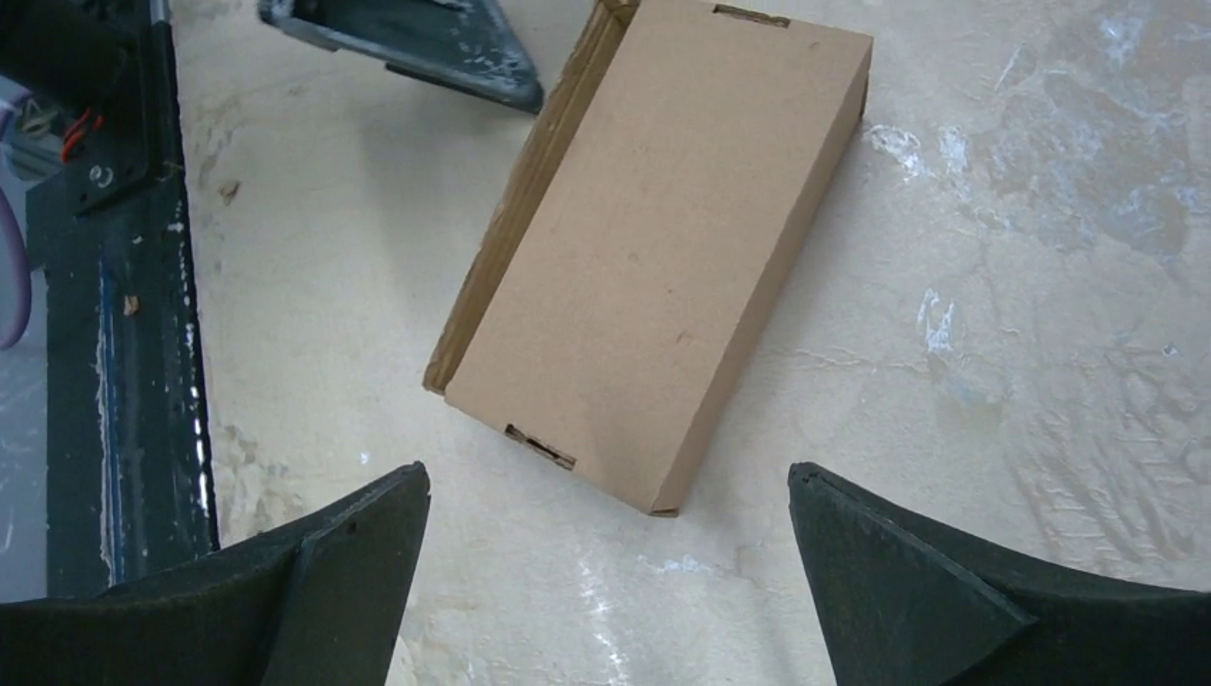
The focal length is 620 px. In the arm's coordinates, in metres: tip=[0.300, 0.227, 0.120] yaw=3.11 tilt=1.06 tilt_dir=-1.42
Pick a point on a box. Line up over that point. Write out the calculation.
Box: at (683, 150)
Going straight down, the gripper lands at: (692, 518)
Offset right in the image ≈ 0.013 m
Offset up in the image ≈ 0.126 m
Image right, in the arm's axes = (cos(yaw), sin(yaw)) = (cos(3.11), sin(3.11)) = (-1.000, 0.032)
Image up, in the arm's axes = (-sin(yaw), cos(yaw)) = (-0.032, -1.000)
Move = offset right · image right + offset up · image up = 0.013 · (-1.000, 0.032) + 0.126 · (-0.032, -1.000) = (-0.017, -0.126) m
New position = tip + move = (0.300, 0.227) + (-0.017, -0.126) = (0.283, 0.101) m
Distance to move = √((-0.017)² + (-0.126)²) = 0.127 m
Lined up before the move (within 0.02 m)? 0.127 ≥ 0.02, so no
